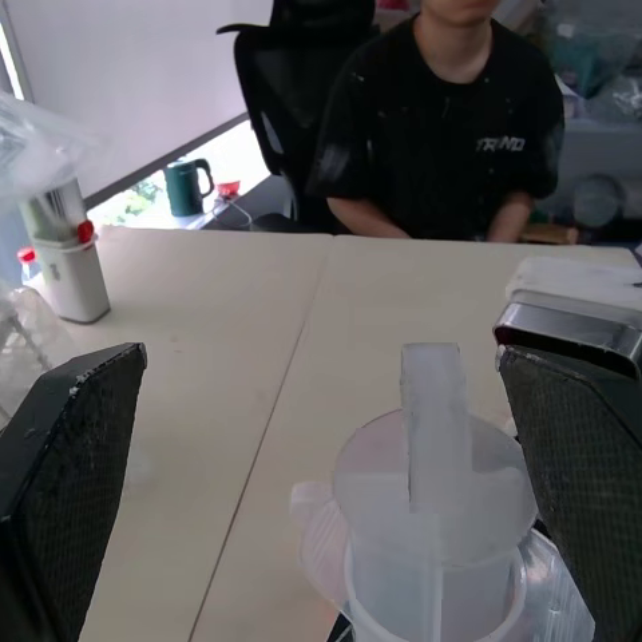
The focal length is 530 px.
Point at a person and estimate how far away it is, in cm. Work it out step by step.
Position in the image: (444, 119)
Endpoints: (324, 114), (563, 124)
Size in pixels = sqrt((563 - 324)**2 + (124 - 114)**2) = 239 px
Actual size ~ 47.1 cm
Depth = focal length * actual size / size in pixels = 530 * 47.1 / 239 = 104.4 cm
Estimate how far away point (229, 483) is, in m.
0.395
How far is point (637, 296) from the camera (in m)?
0.135
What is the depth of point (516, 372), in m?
0.097
